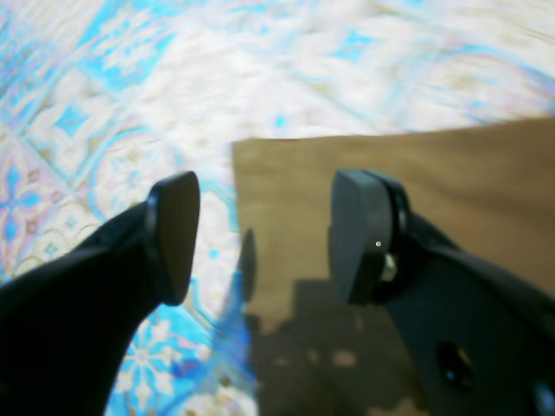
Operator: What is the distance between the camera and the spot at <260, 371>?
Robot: 20.1 cm from the camera.
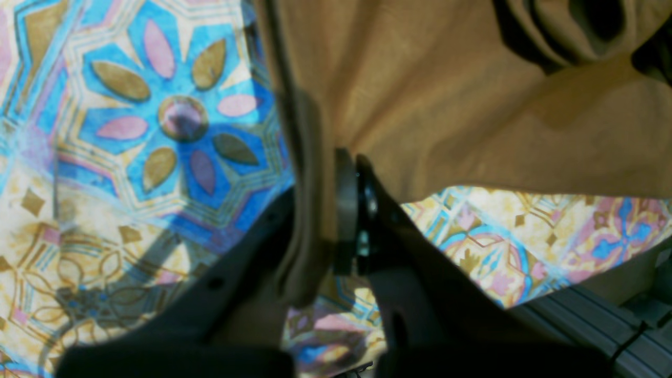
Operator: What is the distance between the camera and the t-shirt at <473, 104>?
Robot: 13.4 cm from the camera.
